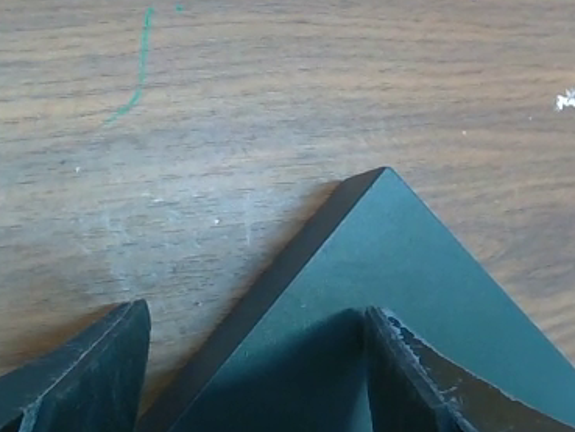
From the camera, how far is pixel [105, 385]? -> The z-distance from the camera to pixel [105, 385] is 111 mm.
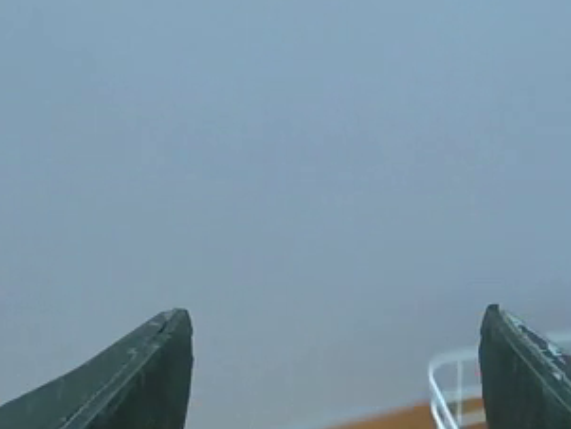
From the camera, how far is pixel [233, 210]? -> The z-distance from the camera to pixel [233, 210] is 570 mm.
